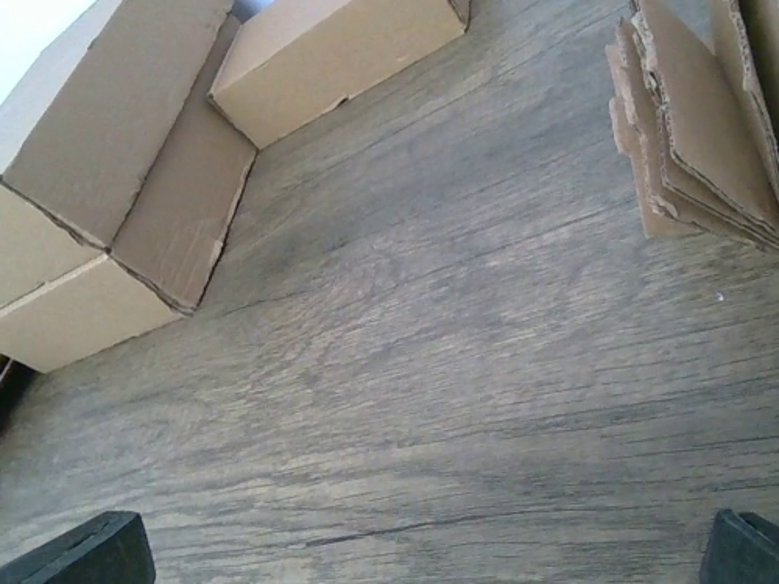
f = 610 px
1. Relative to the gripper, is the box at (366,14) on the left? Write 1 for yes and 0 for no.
1
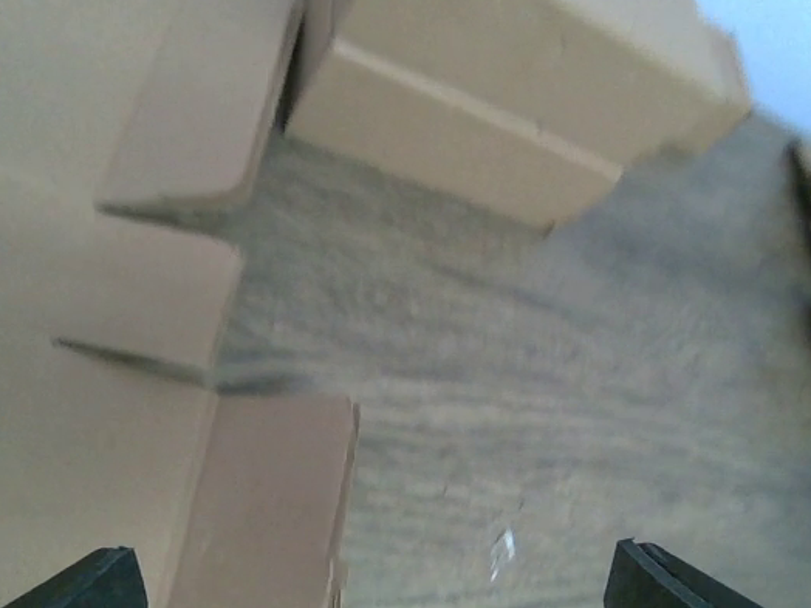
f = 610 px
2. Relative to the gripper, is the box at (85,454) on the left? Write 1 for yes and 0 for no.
1
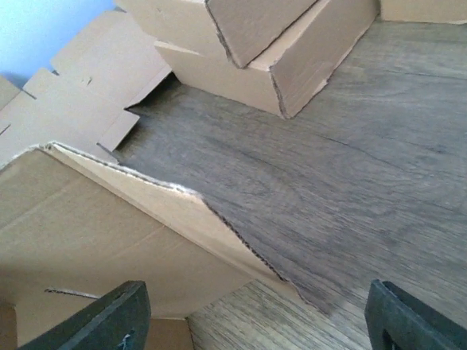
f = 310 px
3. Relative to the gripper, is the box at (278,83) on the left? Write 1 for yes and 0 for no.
0
